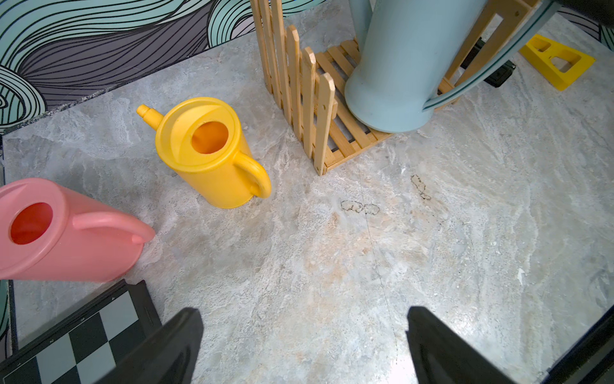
How far is the yellow can seen at [212, 180] from me, looking through this camera in centimeters?
24.5 cm.
How much extra distance from the camera does pixel [485, 45] have compared with the pink can seen at [66, 239] in centimeters?
10.5 cm.
If you stretched a string from pixel [514, 256] straight to the pink can seen at [66, 239], how long would it be in centimeters?
54.0 cm.
